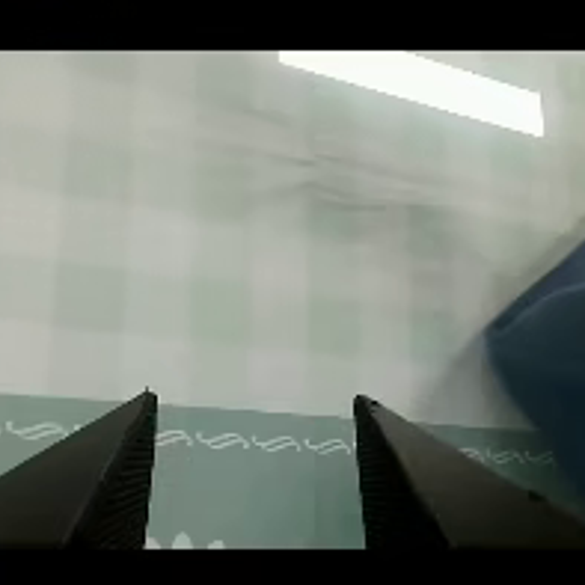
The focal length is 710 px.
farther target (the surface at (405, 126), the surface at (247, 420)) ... the surface at (405, 126)
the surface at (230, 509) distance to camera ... 403 millimetres
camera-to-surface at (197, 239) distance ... 431 millimetres
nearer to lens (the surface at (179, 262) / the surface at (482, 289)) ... the surface at (179, 262)
